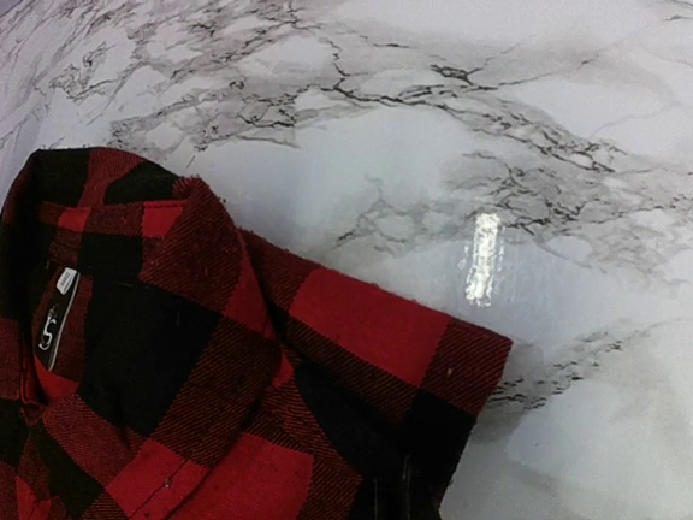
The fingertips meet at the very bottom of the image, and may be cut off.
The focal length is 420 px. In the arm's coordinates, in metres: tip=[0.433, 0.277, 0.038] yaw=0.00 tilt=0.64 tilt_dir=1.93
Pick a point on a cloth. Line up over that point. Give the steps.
Cloth: at (214, 396)
Going straight down, the gripper lands at: (401, 465)
Offset right in the image ≈ -0.040 m
Offset up in the image ≈ 0.024 m
Image right, in the arm's axes = (cos(yaw), sin(yaw)) = (cos(0.00), sin(0.00)) = (1.000, 0.000)
Image up, in the arm's axes = (-sin(yaw), cos(yaw)) = (0.000, 1.000)
Move = offset right × image right + offset up × image up = -0.040 × (1.000, 0.000) + 0.024 × (0.000, 1.000) = (-0.040, 0.024) m
Goal = tip + move = (0.433, 0.277) + (-0.040, 0.024) = (0.393, 0.301) m
Length of the move = √((-0.040)² + 0.024²) = 0.047 m
Already lined up (within 0.02 m)? 0.047 ≥ 0.02, so no
